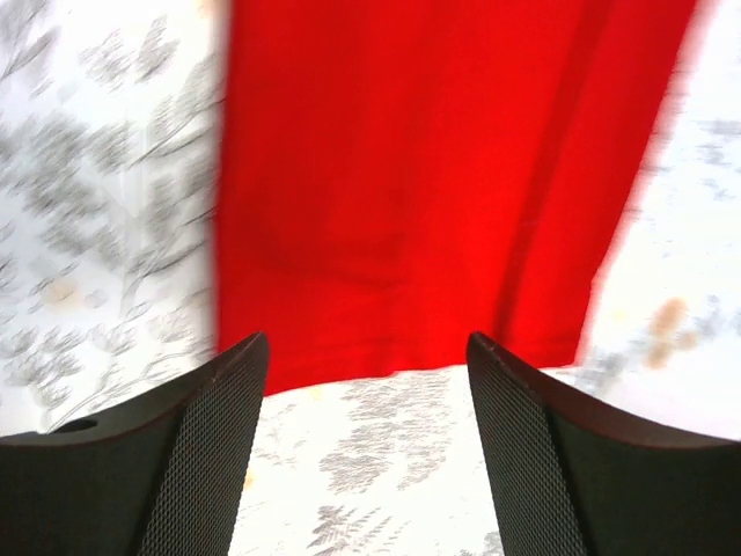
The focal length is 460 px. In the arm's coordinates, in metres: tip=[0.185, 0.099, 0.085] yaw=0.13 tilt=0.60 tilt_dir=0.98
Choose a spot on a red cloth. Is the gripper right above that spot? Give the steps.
Red cloth: pixel (431, 156)
Spot straight below the gripper: (301, 261)
Gap right in the picture ≈ 0.067 m
Gap up in the picture ≈ 0.044 m
Picture right, in the arm's axes = (cos(yaw), sin(yaw)) = (cos(0.13), sin(0.13)) = (0.992, 0.130)
Picture up, in the arm's axes = (-sin(yaw), cos(yaw)) = (-0.130, 0.992)
Move = gap right * picture right + gap up * picture up = 0.067 * (0.992, 0.130) + 0.044 * (-0.130, 0.992) = (0.061, 0.052) m
Target = tip + move = (0.185, 0.099) + (0.061, 0.052) = (0.246, 0.151) m
Length of the move = sqrt(0.061^2 + 0.052^2) = 0.080 m
Lined up (within 0.02 m)? 0.080 >= 0.02, so no
